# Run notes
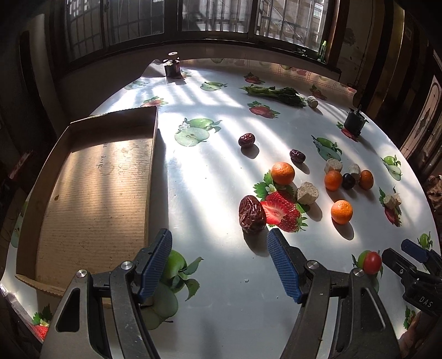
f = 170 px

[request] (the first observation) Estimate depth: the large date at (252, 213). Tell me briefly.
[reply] 16.7 cm from the camera.
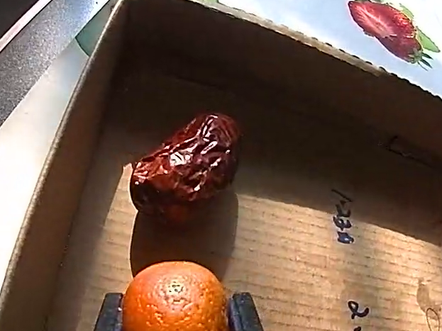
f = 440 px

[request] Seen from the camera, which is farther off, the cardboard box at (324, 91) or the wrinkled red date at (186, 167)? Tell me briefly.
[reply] The cardboard box lies farther out.
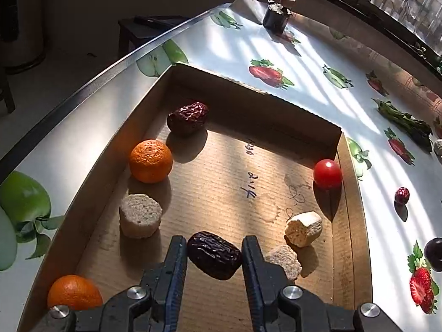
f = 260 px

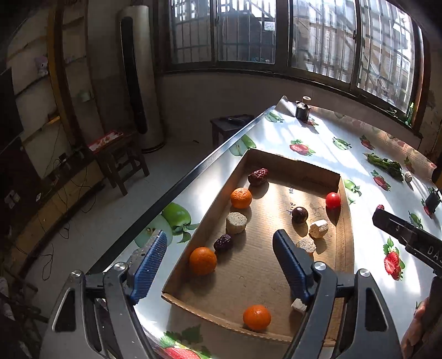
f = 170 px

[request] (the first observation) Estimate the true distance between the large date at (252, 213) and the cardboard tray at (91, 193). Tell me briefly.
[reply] roughly 21.5 cm
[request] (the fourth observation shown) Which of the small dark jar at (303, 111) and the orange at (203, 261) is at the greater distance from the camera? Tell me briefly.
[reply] The small dark jar is farther.
